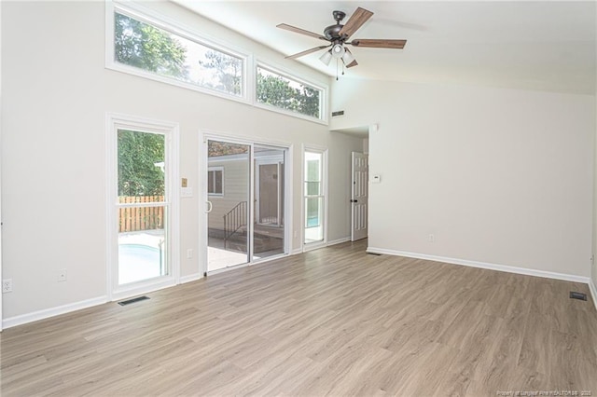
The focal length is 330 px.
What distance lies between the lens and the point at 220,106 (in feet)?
15.6

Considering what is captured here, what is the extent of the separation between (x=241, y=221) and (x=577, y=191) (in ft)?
16.0

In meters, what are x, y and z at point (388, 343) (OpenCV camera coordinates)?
(0.76, 1.23, 2.77)

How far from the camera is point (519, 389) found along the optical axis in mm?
2156

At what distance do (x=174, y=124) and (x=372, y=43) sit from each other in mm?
2569

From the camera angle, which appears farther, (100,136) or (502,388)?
(100,136)

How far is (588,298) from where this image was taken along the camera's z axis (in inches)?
154

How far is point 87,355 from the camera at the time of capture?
2523 mm

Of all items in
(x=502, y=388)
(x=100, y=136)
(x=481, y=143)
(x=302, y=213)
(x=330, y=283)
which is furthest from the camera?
(x=302, y=213)

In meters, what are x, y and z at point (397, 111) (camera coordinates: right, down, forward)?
(1.85, -1.62, 6.09)

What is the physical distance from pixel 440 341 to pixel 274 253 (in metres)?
3.53

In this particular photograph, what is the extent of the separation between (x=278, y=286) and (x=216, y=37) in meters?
3.57

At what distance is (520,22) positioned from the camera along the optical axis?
2588mm

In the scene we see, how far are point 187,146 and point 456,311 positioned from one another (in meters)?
3.78

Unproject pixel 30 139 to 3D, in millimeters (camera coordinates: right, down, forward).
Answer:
(-2491, -550, 3039)

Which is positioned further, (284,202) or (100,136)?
(284,202)

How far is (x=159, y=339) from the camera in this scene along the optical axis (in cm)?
279

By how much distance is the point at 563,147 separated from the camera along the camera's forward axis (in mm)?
4613

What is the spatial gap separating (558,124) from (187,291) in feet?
18.2

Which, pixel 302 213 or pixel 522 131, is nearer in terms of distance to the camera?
pixel 522 131

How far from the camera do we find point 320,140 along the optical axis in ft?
22.0

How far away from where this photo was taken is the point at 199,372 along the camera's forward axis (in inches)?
91.3

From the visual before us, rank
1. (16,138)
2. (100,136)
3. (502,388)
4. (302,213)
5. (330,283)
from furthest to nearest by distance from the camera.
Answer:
(302,213)
(330,283)
(100,136)
(16,138)
(502,388)
